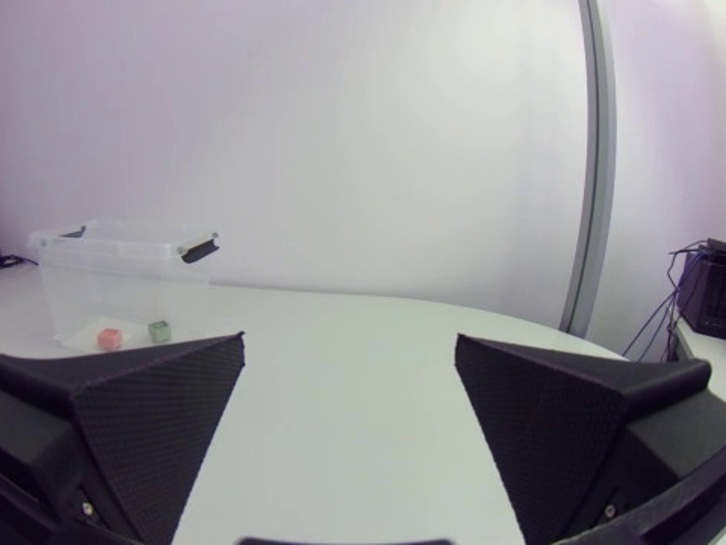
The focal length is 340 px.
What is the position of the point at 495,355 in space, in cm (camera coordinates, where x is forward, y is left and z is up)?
(8.0, -3.3, -2.1)

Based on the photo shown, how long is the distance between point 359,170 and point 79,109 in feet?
2.58

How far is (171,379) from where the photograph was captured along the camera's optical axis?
0.06 m

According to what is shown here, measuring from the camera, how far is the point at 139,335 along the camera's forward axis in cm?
37.4

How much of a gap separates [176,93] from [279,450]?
2.514ft

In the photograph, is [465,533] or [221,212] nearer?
[465,533]

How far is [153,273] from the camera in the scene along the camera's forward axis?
0.34 meters

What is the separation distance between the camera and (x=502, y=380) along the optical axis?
7.6 centimetres

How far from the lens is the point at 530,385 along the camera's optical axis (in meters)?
0.07

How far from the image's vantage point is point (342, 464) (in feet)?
0.97

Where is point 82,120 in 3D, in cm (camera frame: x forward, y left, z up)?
(61.7, 74.4, 39.3)

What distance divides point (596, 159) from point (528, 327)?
381 millimetres

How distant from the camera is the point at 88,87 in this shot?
591 mm

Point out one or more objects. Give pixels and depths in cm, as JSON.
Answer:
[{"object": "orange brick", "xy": [111, 339], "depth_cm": 37.7}]

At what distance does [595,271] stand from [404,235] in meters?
0.44

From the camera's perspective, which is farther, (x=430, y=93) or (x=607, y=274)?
(x=607, y=274)

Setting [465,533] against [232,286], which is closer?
[465,533]

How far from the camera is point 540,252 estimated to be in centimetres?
83.0
